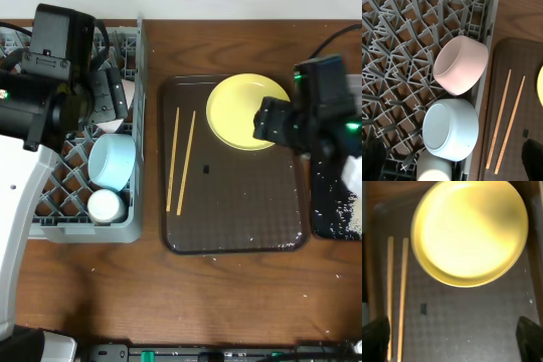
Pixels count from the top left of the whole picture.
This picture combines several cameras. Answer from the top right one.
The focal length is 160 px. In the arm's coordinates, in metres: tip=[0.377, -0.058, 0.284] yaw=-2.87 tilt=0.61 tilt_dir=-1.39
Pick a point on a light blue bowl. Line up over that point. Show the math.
Light blue bowl: pixel (450, 129)
Going straight down, the gripper lands at: (443, 127)
Gap right in the image ≈ 0.010 m
Gap up in the image ≈ -0.003 m
Image right, in the arm's axes = (cos(yaw), sin(yaw)) = (cos(-2.87), sin(-2.87)) = (-0.963, -0.268)
Image up, in the arm's axes = (-sin(yaw), cos(yaw)) = (0.268, -0.963)
Move = gap right * image right + gap up * image up = 0.010 * (-0.963, -0.268) + (-0.003) * (0.268, -0.963) = (-0.010, 0.000) m
New position = tip + move = (0.377, -0.058) + (-0.010, 0.000) = (0.367, -0.058) m
Distance to move = sqrt((-0.010)^2 + 0.000^2) = 0.010 m
Lined up before the move (within 0.02 m)? 0.010 < 0.02, so yes
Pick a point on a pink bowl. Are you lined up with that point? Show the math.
Pink bowl: pixel (460, 65)
Going straight down, the gripper lands at: (443, 127)
Gap right in the image ≈ 0.025 m
Gap up in the image ≈ 0.102 m
Image right, in the arm's axes = (cos(yaw), sin(yaw)) = (cos(-2.87), sin(-2.87)) = (-0.963, -0.268)
Image up, in the arm's axes = (-sin(yaw), cos(yaw)) = (0.268, -0.963)
Move = gap right * image right + gap up * image up = 0.025 * (-0.963, -0.268) + 0.102 * (0.268, -0.963) = (0.003, -0.105) m
New position = tip + move = (0.377, -0.058) + (0.003, -0.105) = (0.380, -0.163) m
Distance to move = sqrt(0.003^2 + (-0.105)^2) = 0.105 m
Lined up (within 0.02 m)? 0.105 >= 0.02, so no
